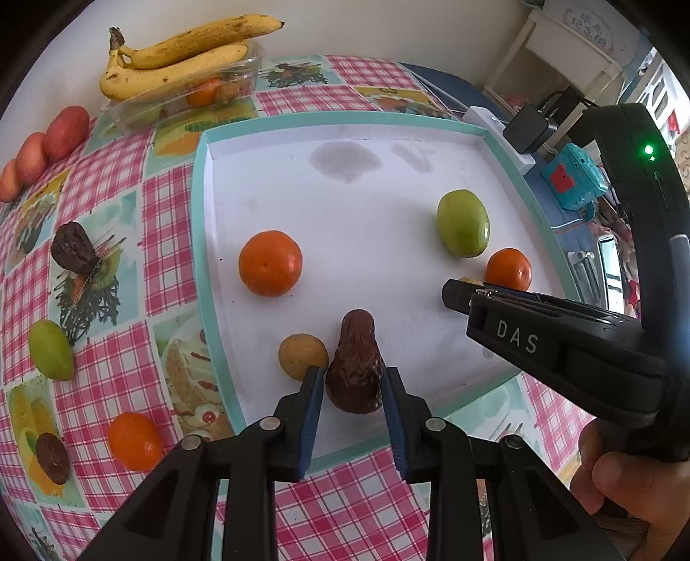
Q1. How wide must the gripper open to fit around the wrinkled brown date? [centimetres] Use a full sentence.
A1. The physical width of the wrinkled brown date comes out to 2.5cm.

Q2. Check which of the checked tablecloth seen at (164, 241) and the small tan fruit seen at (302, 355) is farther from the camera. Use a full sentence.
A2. As for the checked tablecloth and the small tan fruit seen at (302, 355), the farther away is the checked tablecloth.

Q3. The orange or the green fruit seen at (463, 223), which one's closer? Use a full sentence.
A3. Of the green fruit seen at (463, 223) and the orange, the one in front from the camera's view is the orange.

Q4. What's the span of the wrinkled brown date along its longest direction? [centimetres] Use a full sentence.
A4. The longest visible dimension of the wrinkled brown date is 5.5cm.

